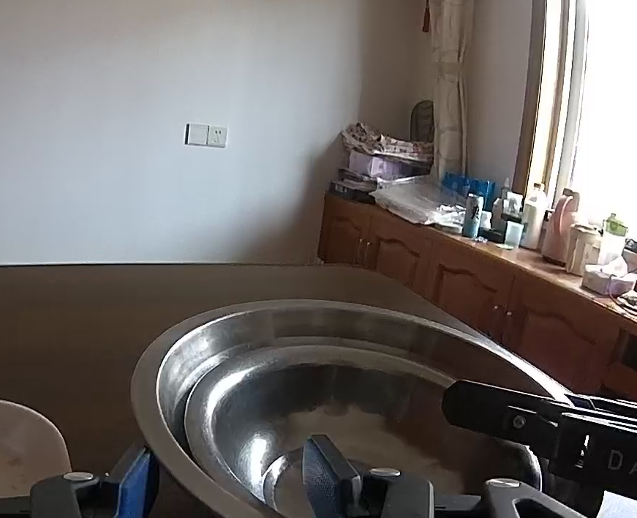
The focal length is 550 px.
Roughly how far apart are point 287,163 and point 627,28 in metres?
1.456

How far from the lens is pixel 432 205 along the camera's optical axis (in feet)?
6.044

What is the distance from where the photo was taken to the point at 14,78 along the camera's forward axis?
1.717m

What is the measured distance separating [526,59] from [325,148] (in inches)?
36.13

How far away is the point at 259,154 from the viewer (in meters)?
2.174

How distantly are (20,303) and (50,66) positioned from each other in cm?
176.9

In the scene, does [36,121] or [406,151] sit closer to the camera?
[36,121]

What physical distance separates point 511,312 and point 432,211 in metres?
0.485

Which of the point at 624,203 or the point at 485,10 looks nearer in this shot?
the point at 624,203

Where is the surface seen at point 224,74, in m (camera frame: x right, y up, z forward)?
(-0.347, 0.732, 2.039)

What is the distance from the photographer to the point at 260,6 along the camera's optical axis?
2.022 metres

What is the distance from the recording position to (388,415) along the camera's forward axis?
221 mm

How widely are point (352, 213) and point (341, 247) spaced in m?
0.150

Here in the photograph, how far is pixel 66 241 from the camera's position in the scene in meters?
1.950

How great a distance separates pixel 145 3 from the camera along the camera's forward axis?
1.845 metres

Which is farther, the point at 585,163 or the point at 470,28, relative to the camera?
the point at 470,28

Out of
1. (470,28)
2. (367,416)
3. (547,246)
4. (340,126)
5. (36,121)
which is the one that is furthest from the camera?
(340,126)

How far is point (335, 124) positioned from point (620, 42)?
1.223 m

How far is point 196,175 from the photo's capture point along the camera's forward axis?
2094 mm

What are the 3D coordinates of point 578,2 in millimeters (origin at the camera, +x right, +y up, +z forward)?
(990, 966, 1703)

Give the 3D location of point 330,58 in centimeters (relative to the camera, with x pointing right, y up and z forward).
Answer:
(7.1, 84.1, 218.9)

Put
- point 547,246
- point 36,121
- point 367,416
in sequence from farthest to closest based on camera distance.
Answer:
point 36,121
point 547,246
point 367,416

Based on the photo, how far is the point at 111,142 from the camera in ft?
6.338
